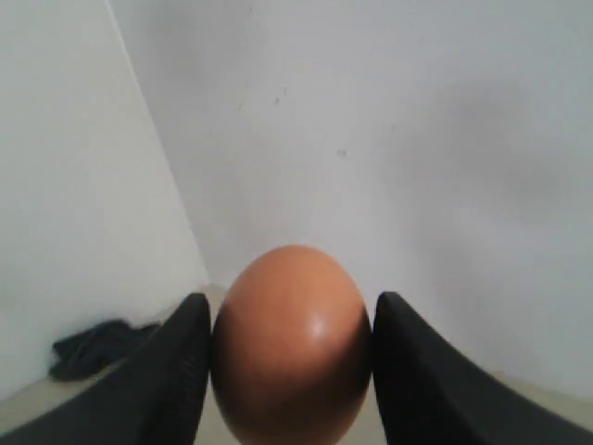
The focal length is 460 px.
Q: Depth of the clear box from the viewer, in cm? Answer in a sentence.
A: I can't see the clear box here.
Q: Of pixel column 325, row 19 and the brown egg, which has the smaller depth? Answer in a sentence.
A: The brown egg is closer.
